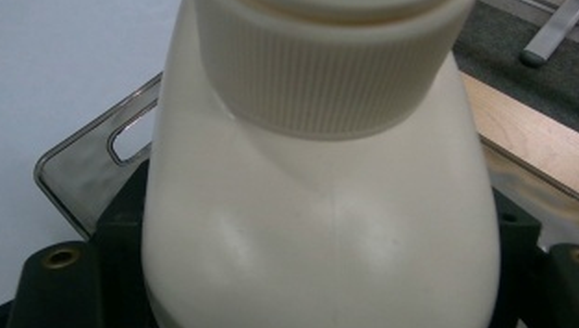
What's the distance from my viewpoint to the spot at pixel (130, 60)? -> 31.3 centimeters
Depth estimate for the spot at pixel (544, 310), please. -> 7.1 centimeters
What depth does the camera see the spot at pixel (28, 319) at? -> 5.4 centimeters
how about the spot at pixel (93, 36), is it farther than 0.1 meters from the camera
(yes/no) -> yes
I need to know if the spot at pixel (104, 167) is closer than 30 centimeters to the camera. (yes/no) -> yes
